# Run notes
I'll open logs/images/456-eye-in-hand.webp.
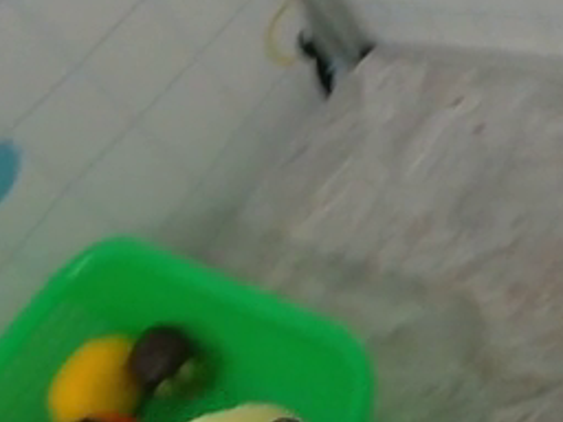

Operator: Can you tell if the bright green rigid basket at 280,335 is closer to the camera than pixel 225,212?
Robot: Yep.
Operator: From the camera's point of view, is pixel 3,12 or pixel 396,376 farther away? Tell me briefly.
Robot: Farther: pixel 3,12
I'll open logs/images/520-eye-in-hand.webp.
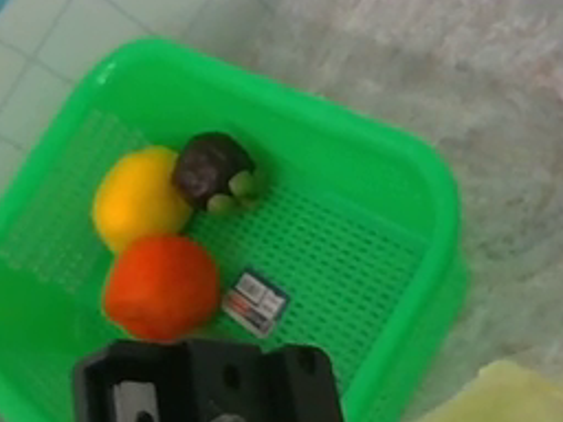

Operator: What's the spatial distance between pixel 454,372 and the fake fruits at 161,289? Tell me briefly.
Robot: Somewhere around 20 cm.
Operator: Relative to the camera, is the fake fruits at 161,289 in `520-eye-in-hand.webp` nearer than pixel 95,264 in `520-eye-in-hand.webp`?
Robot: Yep.
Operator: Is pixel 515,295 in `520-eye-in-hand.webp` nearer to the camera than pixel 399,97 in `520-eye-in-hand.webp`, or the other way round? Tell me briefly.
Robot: Pixel 515,295 in `520-eye-in-hand.webp`, it seems.
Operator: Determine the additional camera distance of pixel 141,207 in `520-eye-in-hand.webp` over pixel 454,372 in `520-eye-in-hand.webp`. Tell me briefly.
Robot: My estimate is 14 cm.
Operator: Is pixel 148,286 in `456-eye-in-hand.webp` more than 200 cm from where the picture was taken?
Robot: Nope.
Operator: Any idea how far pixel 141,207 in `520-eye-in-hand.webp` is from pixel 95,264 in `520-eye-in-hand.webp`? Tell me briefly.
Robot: Around 10 cm.
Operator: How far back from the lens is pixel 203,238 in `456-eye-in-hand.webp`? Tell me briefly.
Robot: It's roughly 92 cm from the lens.
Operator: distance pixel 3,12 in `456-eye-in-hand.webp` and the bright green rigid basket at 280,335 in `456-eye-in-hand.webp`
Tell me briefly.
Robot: The distance is about 36 cm.
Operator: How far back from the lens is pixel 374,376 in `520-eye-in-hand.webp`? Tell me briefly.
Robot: Close to 43 cm.
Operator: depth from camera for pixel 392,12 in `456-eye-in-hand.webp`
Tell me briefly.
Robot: About 90 cm from the camera.
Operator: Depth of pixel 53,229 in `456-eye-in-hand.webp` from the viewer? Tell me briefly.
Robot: Estimated at 82 cm.
